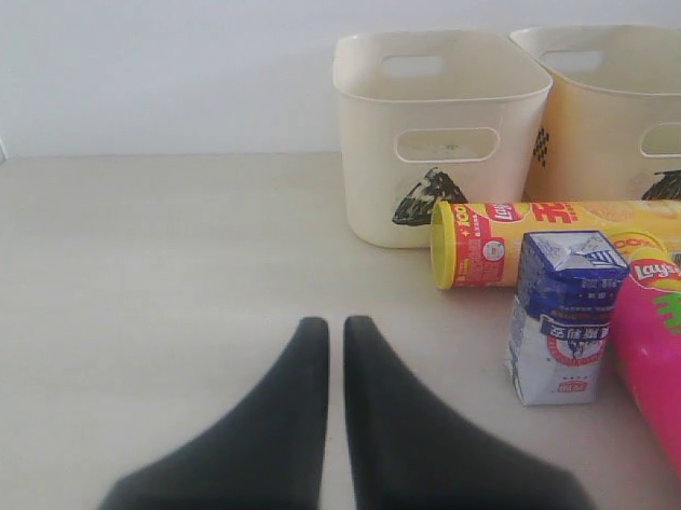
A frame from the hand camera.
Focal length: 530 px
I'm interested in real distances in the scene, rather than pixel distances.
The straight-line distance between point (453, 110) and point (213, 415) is 27.6 cm.
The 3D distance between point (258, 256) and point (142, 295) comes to 10.7 cm.
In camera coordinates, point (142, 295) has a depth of 45.8 cm.
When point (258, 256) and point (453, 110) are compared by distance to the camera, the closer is point (453, 110).
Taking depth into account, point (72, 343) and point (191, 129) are 35.3 cm apart.
